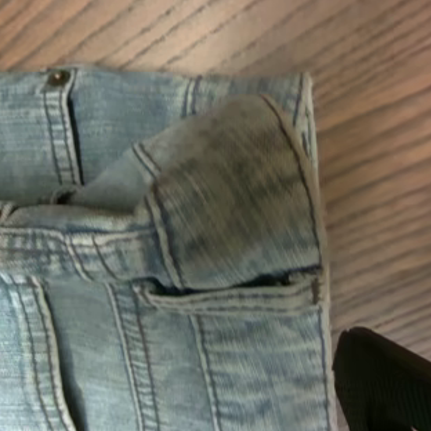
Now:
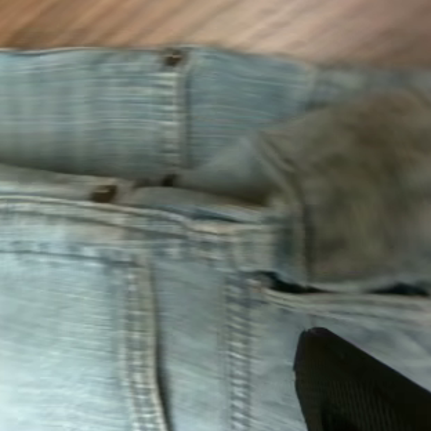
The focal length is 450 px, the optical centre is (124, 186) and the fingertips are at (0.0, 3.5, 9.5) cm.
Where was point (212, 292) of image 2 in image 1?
[105, 304]
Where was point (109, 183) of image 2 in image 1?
out of view
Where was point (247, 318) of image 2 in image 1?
[141, 325]
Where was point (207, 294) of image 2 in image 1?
[103, 307]
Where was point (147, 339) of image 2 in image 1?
[51, 359]
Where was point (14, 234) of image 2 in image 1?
out of view
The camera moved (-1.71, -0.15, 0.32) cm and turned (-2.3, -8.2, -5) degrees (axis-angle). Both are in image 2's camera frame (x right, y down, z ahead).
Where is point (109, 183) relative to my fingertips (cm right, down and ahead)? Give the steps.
Same point in image 1: out of view, so can't triangulate
Depth ≈ 20.9 cm
Right of the camera = (x - centre x) · depth / focal length = (109 - 124) · 20.9 / 450 = -0.7 cm
Down from the camera = (y - centre y) · depth / focal length = (183 - 186) · 20.9 / 450 = -0.1 cm
From the fingertips = (right, down, depth) - fingertips = (-0.7, -0.1, 20.9) - (0.0, 3.5, 9.5) = (-0.7, -3.6, 11.4) cm
Would the fingertips close on that exact spot? no
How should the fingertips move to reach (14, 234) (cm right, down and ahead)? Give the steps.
Same point in image 1: out of view, so can't triangulate
Depth ≈ 22.0 cm
Right of the camera = (x - centre x) · depth / focal length = (14 - 124) · 22.0 / 450 = -5.4 cm
Down from the camera = (y - centre y) · depth / focal length = (234 - 186) · 22.0 / 450 = 2.3 cm
From the fingertips = (right, down, depth) - fingertips = (-5.4, 2.3, 22.0) - (0.0, 3.5, 9.5) = (-5.4, -1.2, 12.5) cm
Would the fingertips close on that exact spot? no
